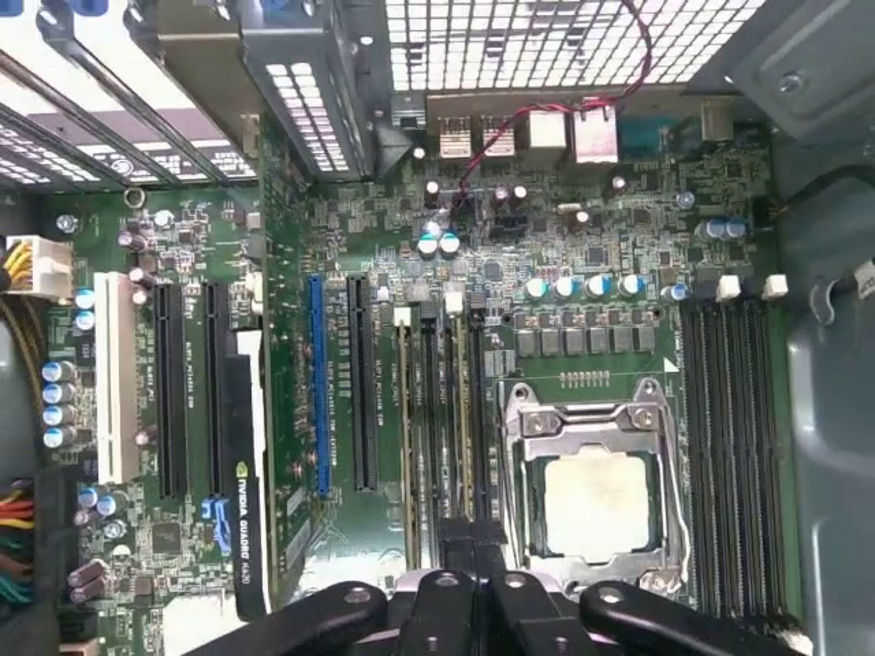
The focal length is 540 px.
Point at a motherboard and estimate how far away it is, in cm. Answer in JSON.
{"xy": [494, 349], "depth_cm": 23.5}
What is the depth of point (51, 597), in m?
0.207
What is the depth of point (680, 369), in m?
0.237
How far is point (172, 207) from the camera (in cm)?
23.5
